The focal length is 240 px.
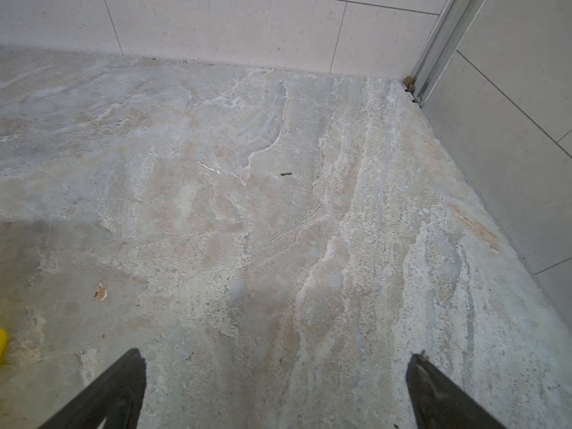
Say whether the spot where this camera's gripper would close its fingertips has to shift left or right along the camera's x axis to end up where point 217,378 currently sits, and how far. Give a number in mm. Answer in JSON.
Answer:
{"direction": "left", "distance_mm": 37}

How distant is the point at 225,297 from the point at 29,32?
0.418 metres

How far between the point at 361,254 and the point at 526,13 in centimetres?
32.3

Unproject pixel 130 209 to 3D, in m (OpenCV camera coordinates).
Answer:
(-0.124, -0.003, 0.191)

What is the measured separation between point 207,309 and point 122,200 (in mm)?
114

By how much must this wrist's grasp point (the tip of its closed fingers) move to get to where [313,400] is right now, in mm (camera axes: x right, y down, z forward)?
(18, 44, 41)

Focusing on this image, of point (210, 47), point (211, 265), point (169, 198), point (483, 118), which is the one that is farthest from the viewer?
point (210, 47)

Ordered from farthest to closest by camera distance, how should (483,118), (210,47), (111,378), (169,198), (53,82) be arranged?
(210,47)
(483,118)
(53,82)
(169,198)
(111,378)

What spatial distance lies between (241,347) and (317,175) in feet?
0.515

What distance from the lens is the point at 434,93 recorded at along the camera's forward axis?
393mm

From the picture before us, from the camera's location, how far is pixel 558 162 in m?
0.244

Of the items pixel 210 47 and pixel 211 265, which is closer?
pixel 211 265

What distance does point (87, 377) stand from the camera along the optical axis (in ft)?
0.414

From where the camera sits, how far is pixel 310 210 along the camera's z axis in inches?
8.36

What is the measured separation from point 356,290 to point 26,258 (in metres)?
0.228

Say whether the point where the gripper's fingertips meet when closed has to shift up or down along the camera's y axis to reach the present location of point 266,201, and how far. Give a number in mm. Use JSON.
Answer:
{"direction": "up", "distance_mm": 65}

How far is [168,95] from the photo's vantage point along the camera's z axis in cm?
28.6

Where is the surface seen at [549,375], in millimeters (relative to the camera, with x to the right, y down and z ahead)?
(178, 101, 158)

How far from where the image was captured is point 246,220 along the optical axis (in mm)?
198

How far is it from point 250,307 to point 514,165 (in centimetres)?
33.2

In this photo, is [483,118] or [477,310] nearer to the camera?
[477,310]

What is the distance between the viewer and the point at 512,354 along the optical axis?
163 mm

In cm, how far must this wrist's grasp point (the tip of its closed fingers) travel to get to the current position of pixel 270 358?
5.8

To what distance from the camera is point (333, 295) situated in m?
0.170

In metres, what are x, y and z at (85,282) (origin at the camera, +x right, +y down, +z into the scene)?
(-0.131, 0.042, 0.155)

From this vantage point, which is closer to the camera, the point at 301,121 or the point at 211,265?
the point at 211,265

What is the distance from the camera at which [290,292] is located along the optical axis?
16.7 centimetres
